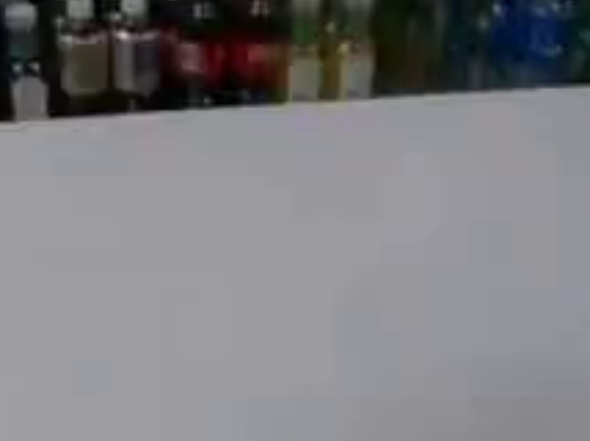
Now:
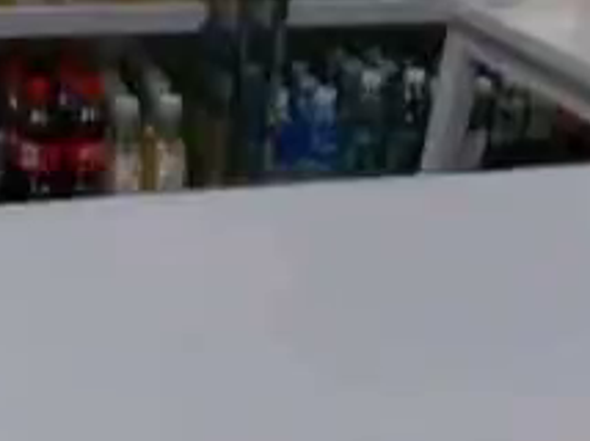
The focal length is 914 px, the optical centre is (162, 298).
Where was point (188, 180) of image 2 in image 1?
[377, 87]
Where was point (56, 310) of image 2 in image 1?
[244, 282]
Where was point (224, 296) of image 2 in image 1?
[516, 265]
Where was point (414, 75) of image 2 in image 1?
out of view
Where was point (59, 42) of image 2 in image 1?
out of view
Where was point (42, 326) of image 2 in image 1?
[222, 310]
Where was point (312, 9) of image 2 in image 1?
out of view
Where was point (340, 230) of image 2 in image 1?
out of view
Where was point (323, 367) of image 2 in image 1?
out of view
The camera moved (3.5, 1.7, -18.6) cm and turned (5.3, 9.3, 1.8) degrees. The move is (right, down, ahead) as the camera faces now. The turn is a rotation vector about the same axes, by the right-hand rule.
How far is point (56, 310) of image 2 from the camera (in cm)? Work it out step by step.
In image 1: (244, 282)
Lens distortion: small
Corrected for the turn = (244, 282) rotated by (-5.3, -9.3, -1.8) degrees = (96, 367)
Disparity in y = 367 - 310 = 57 px
Pixels from centre = 367 - 298 = 69 px
Depth = (focal length · move down - pixels from centre · move ahead) / disparity = (914 · 1.7 - 69 · (-18.6)) / 57 = (1553.8 - (-1283.4)) / 57 = 2837.2 / 57 = 49.8 cm
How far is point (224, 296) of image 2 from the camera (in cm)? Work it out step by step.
In image 1: (516, 265)
Lens distortion: small
Corrected for the turn = (516, 265) rotated by (-5.3, -9.3, -1.8) degrees = (354, 341)
Disparity in x = 354 - 224 = 130 px
Pixels from centre = 354 - 162 = 192 px
Depth = (focal length · move right - pixels from centre · move ahead) / disparity = (914 · 3.5 - 192 · (-18.6)) / 130 = (3199 - (-3571.2)) / 130 = 6770.2 / 130 = 52.1 cm
